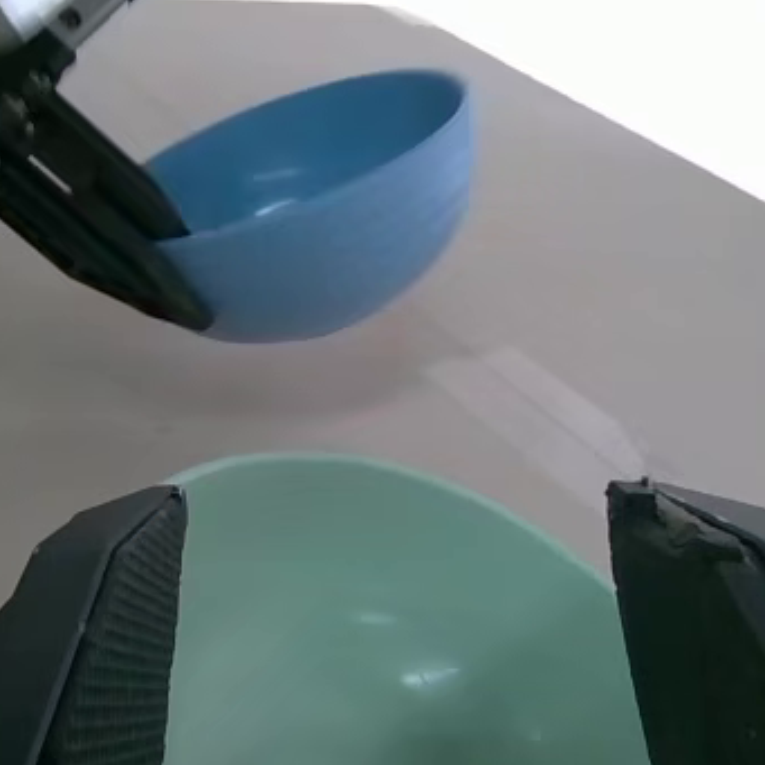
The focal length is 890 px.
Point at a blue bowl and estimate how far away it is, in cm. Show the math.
Pixel: (317, 232)
Endpoints: (169, 255), (473, 166)
Size in the image = √((473 - 169)² + (255 - 166)²) = 317 px
Actual size ≈ 9.6 cm
Distance from the camera = focal length × actual size / size in the image = 890 × 9.6 / 317 = 27.0 cm
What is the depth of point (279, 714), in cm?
22.5
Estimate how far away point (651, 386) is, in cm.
42.0
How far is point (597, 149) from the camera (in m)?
0.728
